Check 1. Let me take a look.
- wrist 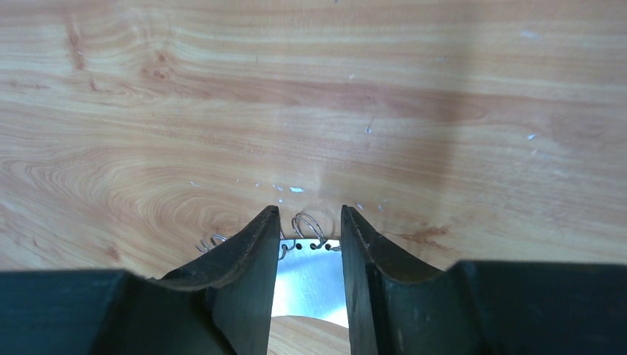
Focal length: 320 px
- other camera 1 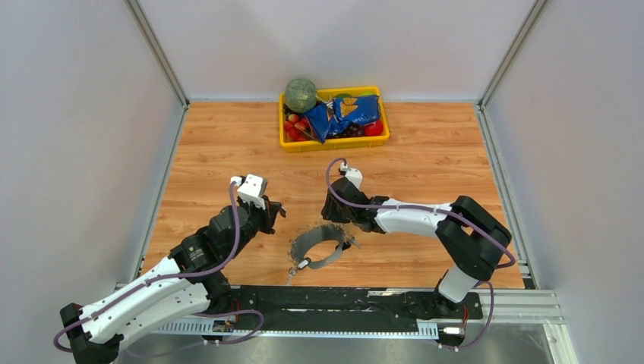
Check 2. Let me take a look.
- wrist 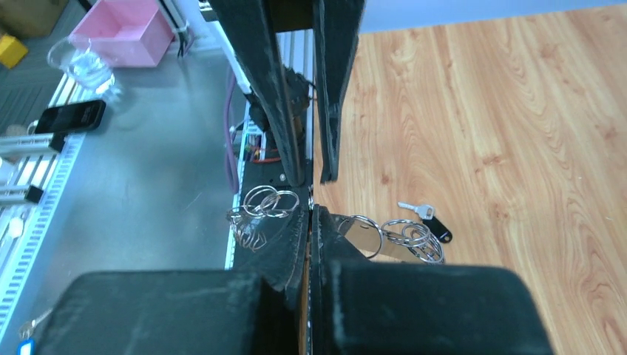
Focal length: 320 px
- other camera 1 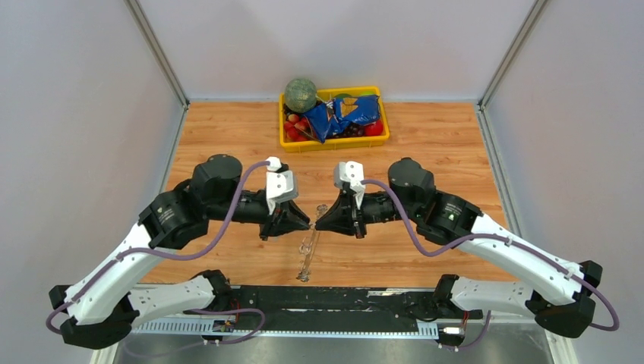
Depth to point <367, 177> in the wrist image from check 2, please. 0.51m
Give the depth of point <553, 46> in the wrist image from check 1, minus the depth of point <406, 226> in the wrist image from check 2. -0.34m
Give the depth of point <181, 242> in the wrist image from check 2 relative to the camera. 0.50m
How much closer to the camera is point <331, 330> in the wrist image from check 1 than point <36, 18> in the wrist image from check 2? 2.05m
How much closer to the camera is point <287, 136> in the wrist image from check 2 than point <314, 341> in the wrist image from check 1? 0.07m
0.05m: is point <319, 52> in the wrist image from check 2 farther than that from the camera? Yes
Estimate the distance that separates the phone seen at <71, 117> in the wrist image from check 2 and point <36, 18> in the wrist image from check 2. 2.37m
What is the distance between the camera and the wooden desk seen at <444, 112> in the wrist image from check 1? 0.14m
